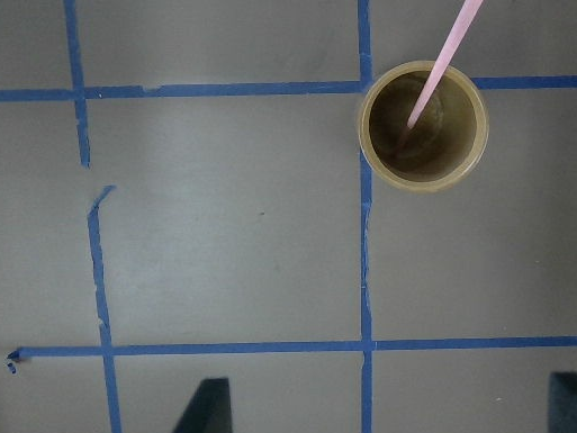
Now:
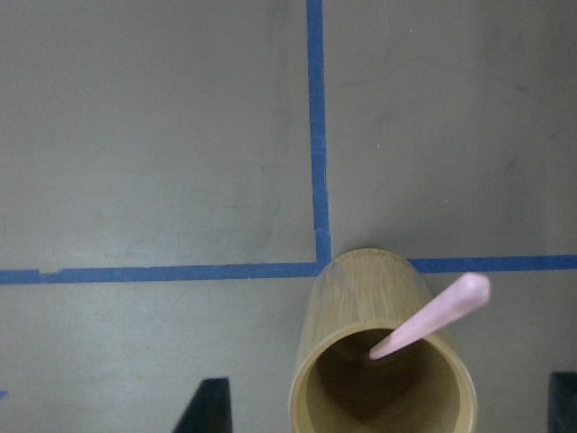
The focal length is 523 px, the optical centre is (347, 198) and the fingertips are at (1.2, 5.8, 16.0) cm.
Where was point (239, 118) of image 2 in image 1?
out of view
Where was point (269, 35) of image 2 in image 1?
out of view
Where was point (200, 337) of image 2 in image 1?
[269, 141]
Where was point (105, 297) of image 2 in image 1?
[194, 108]
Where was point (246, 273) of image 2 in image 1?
[305, 90]
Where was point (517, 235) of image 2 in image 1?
[518, 59]
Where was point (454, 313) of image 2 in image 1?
out of view
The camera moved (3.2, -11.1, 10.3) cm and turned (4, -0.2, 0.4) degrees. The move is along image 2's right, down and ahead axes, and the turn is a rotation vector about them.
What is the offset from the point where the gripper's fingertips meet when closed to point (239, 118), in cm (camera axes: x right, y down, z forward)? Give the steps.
Same point in image 1: out of view, so can't triangulate
Estimated depth ≈ 33.2 cm
Right of the camera = (x − centre x) × depth ÷ focal length = (239 − 347) × 33.2 ÷ 523 = -6.9 cm
Down from the camera = (y − centre y) × depth ÷ focal length = (118 − 198) × 33.2 ÷ 523 = -5.1 cm
Offset = (right, down, depth) − fingertips = (-6.9, -5.1, 33.2) − (1.2, 5.8, 16.0) = (-8.1, -10.9, 17.2) cm
Between the fingers? no
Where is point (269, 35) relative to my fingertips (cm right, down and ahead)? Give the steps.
Same point in image 1: out of view, so can't triangulate
Estimated depth ≈ 32.5 cm
Right of the camera = (x − centre x) × depth ÷ focal length = (269 − 347) × 32.5 ÷ 523 = -4.8 cm
Down from the camera = (y − centre y) × depth ÷ focal length = (35 − 198) × 32.5 ÷ 523 = -10.1 cm
Offset = (right, down, depth) − fingertips = (-4.8, -10.1, 32.5) − (1.2, 5.8, 16.0) = (-6.0, -15.9, 16.5) cm
Between the fingers? no
